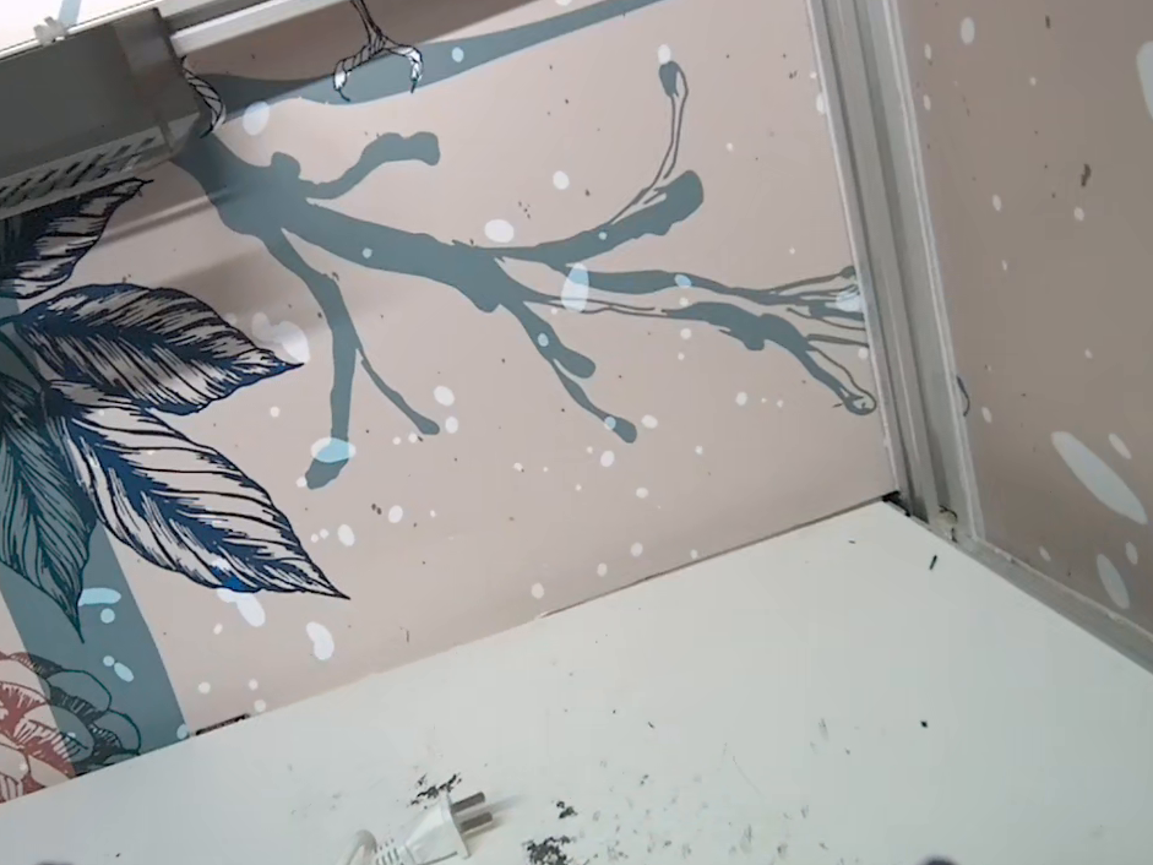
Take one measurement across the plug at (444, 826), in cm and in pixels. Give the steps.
True span ≈ 5.8 cm
Endpoints: (376, 848), (491, 812)
Span in the image = sqrt((491 - 376)^2 + (848 - 812)^2) = 121 px
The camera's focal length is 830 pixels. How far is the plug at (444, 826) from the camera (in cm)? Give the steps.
Distance from the camera = focal length * true span / span in the image = 830 * 5.8 / 121 = 39.8 cm
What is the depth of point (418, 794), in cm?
45.0
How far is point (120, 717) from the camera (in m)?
0.610
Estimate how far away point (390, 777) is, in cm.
47.3
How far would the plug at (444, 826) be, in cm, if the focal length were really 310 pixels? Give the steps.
Distance from the camera = focal length * true span / span in the image = 310 * 5.8 / 121 = 14.9 cm
